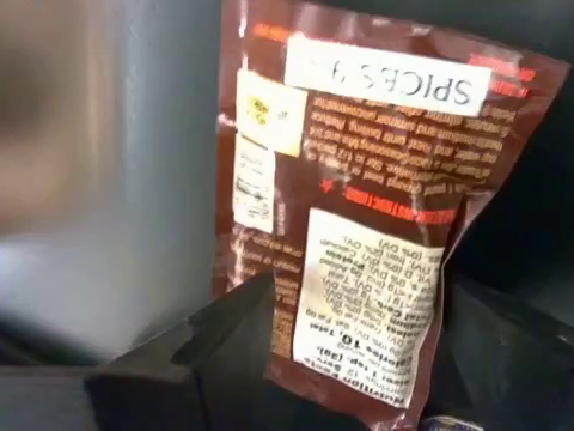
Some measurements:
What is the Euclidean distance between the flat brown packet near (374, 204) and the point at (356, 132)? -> about 1.6cm
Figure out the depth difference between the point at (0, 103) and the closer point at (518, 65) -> about 7.6cm
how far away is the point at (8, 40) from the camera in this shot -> about 12.9cm
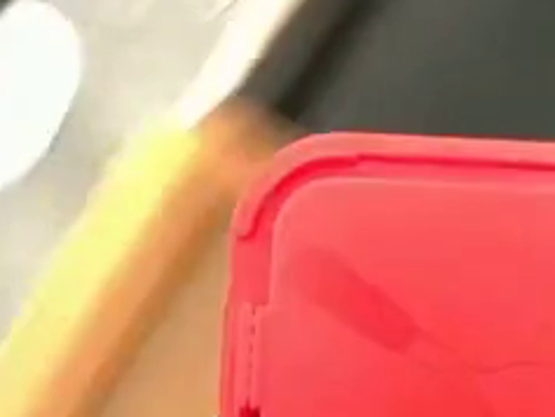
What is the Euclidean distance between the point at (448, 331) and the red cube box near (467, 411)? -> about 0.8cm
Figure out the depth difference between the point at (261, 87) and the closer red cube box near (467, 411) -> about 23.3cm
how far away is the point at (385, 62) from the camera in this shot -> about 30.8cm
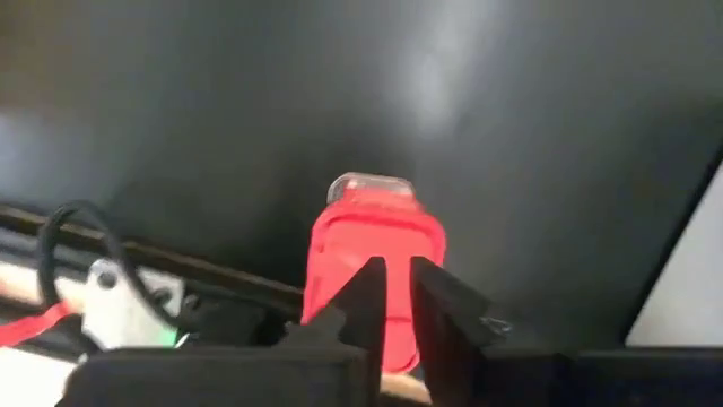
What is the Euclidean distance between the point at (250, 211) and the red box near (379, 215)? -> about 10.7cm
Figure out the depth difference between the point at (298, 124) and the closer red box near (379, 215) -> about 7.2cm
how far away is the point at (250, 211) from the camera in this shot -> about 20.5cm
